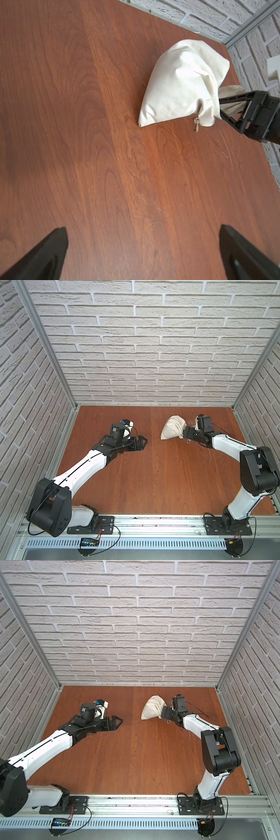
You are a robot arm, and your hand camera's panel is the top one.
8 inches: is the soil bag at 179,93 wider than that? Return a boolean.
False
distance from camera to the soil bag at 179,93? I need it in inches. Number only.
10.8
